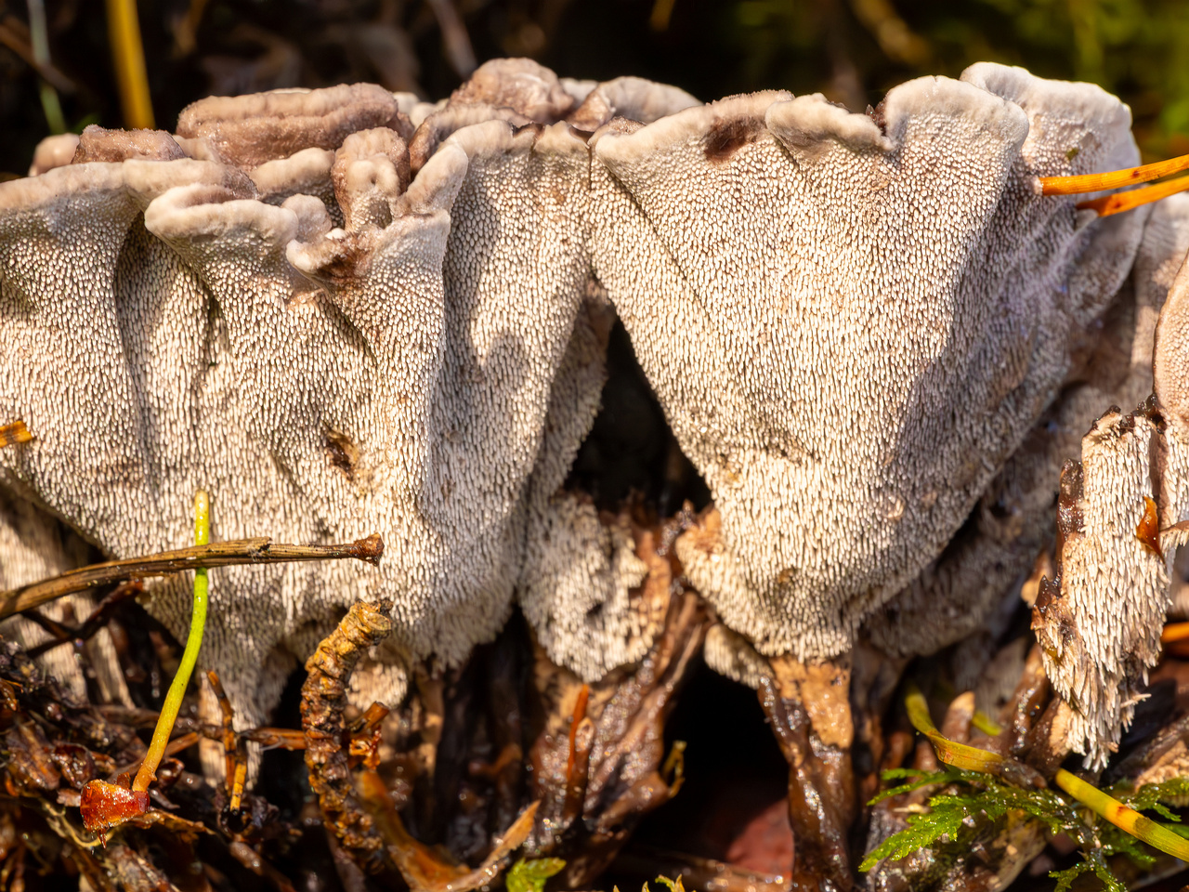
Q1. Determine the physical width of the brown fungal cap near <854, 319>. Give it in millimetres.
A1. 39 millimetres, roughly.

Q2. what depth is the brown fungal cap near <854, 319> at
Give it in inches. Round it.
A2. 3 inches, roughly.

